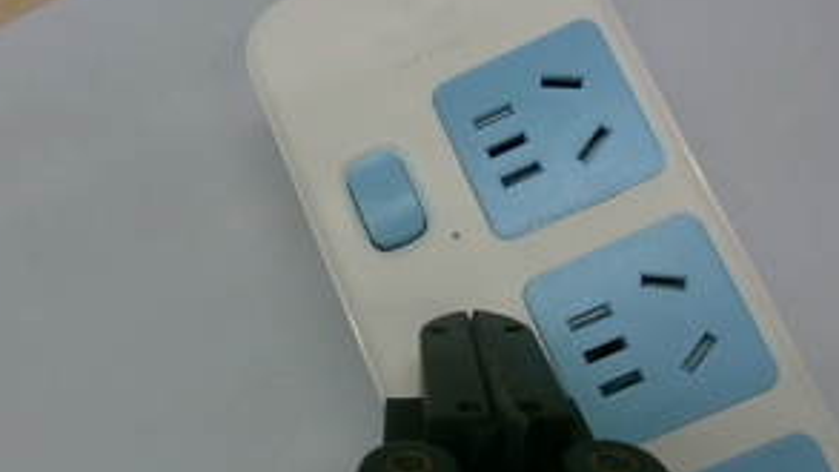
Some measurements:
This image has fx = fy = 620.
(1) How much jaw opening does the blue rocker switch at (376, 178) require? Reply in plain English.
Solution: The span of the blue rocker switch at (376, 178) from edge to edge is 0.011 metres.
